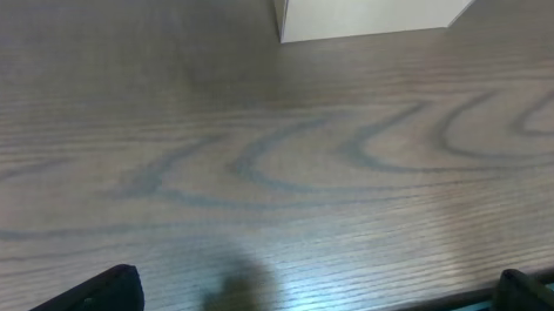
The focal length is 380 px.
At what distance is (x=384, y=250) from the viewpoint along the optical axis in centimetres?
36.9

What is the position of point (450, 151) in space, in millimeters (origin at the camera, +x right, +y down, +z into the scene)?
(184, -4, 388)

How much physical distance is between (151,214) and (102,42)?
176mm

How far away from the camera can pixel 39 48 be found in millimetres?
388

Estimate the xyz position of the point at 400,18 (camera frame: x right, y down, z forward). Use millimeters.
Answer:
(124, -137, 368)

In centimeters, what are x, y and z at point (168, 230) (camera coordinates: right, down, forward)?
(-10.0, 7.0, 36.5)

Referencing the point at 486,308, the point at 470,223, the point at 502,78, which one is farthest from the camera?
the point at 502,78

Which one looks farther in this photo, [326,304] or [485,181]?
[485,181]

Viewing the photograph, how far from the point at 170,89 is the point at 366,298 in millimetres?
279

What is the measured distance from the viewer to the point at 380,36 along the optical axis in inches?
15.96

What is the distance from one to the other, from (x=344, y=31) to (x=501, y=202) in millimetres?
245

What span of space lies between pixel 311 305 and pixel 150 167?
200mm

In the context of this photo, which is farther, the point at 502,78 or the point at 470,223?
the point at 502,78

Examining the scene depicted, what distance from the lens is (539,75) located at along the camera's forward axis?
0.41 metres

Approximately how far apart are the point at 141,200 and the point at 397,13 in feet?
0.99

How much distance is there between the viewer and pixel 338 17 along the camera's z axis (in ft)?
1.15

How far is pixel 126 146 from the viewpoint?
37.6cm

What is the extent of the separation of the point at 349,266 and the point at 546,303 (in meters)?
0.31

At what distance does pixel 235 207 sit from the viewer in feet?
1.22

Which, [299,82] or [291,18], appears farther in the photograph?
[299,82]

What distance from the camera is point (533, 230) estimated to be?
1.240ft

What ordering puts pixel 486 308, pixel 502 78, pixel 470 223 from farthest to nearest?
pixel 502 78
pixel 470 223
pixel 486 308

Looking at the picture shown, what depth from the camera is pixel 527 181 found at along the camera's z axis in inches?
15.22
